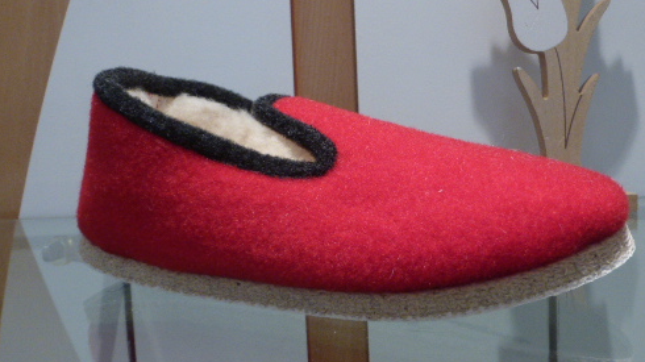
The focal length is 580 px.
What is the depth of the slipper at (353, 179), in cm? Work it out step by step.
Opposite edges: (83, 158), (633, 252)
Real size across the line of sight ~ 25.7 cm
Size in the image = sqrt((633 - 83)**2 + (252 - 158)**2) = 558 px
Distance from the camera = focal length * real size / size in the image = 580 * 25.7 / 558 = 26.7 cm
